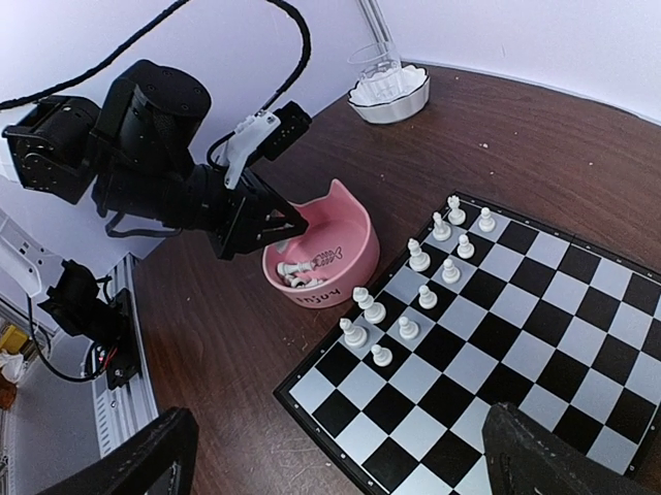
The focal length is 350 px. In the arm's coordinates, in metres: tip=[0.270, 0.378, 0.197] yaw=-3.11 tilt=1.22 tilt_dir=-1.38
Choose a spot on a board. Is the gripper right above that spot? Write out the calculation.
Board: pixel (547, 325)
Going straight down, the gripper lands at: (437, 475)
Offset right in the image ≈ 0.105 m
Offset up in the image ≈ 0.092 m
Image right, in the arm's axes = (cos(yaw), sin(yaw)) = (cos(-3.11), sin(-3.11)) = (-1.000, -0.032)
Image up, in the arm's axes = (-sin(yaw), cos(yaw)) = (0.032, -1.000)
Move = offset right · image right + offset up · image up = 0.105 · (-1.000, -0.032) + 0.092 · (0.032, -1.000) = (-0.102, -0.095) m
New position = tip + move = (0.270, 0.378) + (-0.102, -0.095) = (0.168, 0.283) m
Length of the move = √((-0.102)² + (-0.095)²) = 0.139 m
Lined up (within 0.02 m)? 0.139 ≥ 0.02, so no
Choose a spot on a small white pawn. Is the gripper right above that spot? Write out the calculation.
Small white pawn: pixel (382, 355)
Going straight down, the gripper lands at: (437, 475)
Offset right in the image ≈ -0.028 m
Offset up in the image ≈ 0.099 m
Image right, in the arm's axes = (cos(yaw), sin(yaw)) = (cos(-3.11), sin(-3.11)) = (-1.000, -0.032)
Image up, in the arm's axes = (-sin(yaw), cos(yaw)) = (0.032, -1.000)
Move = offset right · image right + offset up · image up = -0.028 · (-1.000, -0.032) + 0.099 · (0.032, -1.000) = (0.031, -0.098) m
New position = tip + move = (0.270, 0.378) + (0.031, -0.098) = (0.301, 0.280) m
Length of the move = √(0.031² + (-0.098)²) = 0.103 m
Lined up (within 0.02 m)? 0.103 ≥ 0.02, so no
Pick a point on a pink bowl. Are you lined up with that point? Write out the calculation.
Pink bowl: pixel (341, 239)
Going straight down, the gripper lands at: (437, 475)
Offset right in the image ≈ -0.066 m
Offset up in the image ≈ 0.256 m
Image right, in the arm's axes = (cos(yaw), sin(yaw)) = (cos(-3.11), sin(-3.11)) = (-1.000, -0.032)
Image up, in the arm's axes = (-sin(yaw), cos(yaw)) = (0.032, -1.000)
Move = offset right · image right + offset up · image up = -0.066 · (-1.000, -0.032) + 0.256 · (0.032, -1.000) = (0.074, -0.254) m
New position = tip + move = (0.270, 0.378) + (0.074, -0.254) = (0.344, 0.124) m
Length of the move = √(0.074² + (-0.254)²) = 0.265 m
Lined up (within 0.02 m)? 0.265 ≥ 0.02, so no
